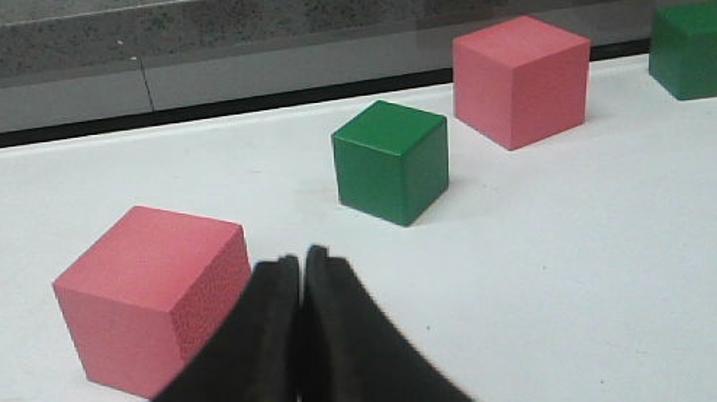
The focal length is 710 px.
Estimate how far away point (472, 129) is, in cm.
48.3
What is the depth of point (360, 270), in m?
0.376
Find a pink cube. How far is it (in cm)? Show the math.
Location: (523, 67)
Endpoints: (455, 82), (587, 82)
Size in the image = 587 - 455 = 132 px
True size ≈ 8.2 cm
Distance = focal length * true size / size in the image = 710 * 8.2 / 132 = 44.1 cm
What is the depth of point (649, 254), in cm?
35.8
